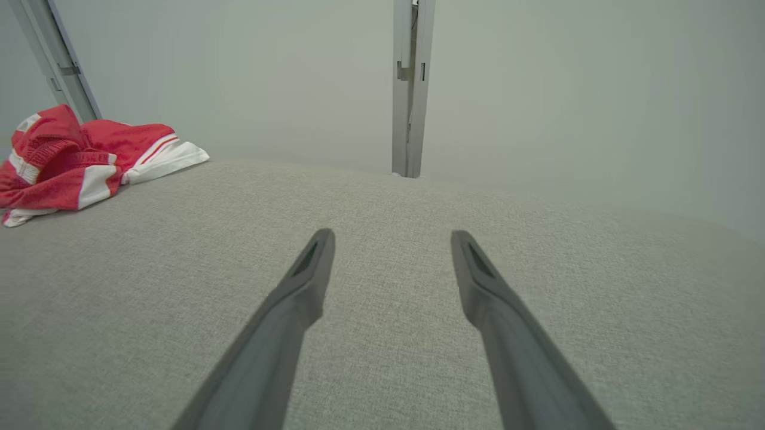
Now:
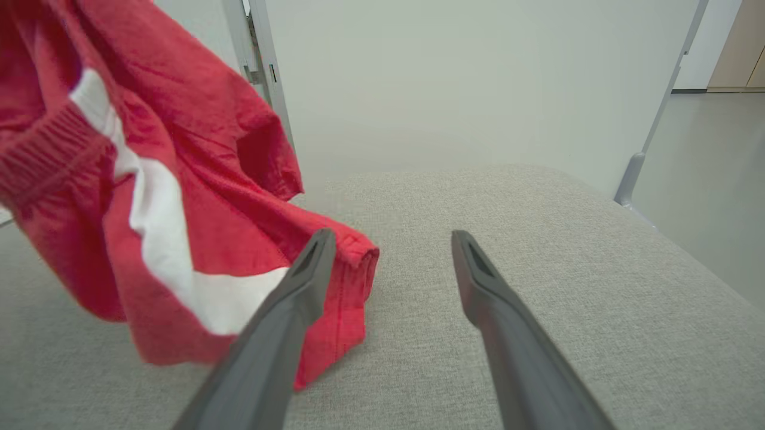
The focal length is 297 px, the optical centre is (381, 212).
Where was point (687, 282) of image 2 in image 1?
out of view
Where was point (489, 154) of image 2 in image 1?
[639, 194]
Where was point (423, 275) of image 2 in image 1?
[609, 334]
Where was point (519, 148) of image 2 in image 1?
[679, 195]
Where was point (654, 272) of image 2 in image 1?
out of view
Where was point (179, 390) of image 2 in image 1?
[352, 385]
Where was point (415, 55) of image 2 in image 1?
[580, 71]
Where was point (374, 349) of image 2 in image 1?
hidden
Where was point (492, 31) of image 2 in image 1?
[683, 56]
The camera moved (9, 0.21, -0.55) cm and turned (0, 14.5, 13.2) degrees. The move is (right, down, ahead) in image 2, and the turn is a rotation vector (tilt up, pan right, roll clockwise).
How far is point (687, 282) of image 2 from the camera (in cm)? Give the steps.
In image 1: out of view, so can't triangulate
Depth by eye ~ 24.4 cm
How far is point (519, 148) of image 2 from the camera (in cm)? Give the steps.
In image 1: (679, 195)
Lens distortion: too large to triangulate
Depth by eye ~ 77.3 cm
